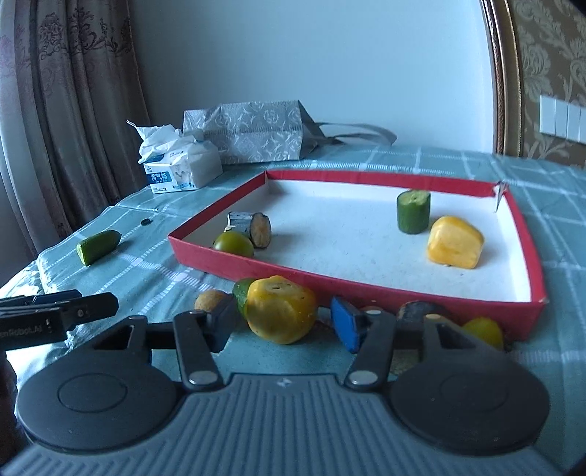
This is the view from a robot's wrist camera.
Is the spot at pixel 364,263 nearer the camera than the spot at pixel 471,148 is?
A. Yes
B. No
A

How much farther off is the spot at pixel 299,370 than the spot at pixel 158,342?
A. 37 mm
B. 66 mm
C. 118 mm
B

Give me the depth of the spot at pixel 452,256.
A. 186 mm
B. 49 mm
C. 95 mm
D. 363 mm
A

For this photo, is the spot at pixel 250,261 or the spot at pixel 395,99 closer to the camera?
A. the spot at pixel 250,261
B. the spot at pixel 395,99
A

How much distance lies between the spot at pixel 299,370 and the spot at pixel 364,263, point to point?
A. 754 mm
B. 109 mm
C. 207 mm
D. 395 mm
B

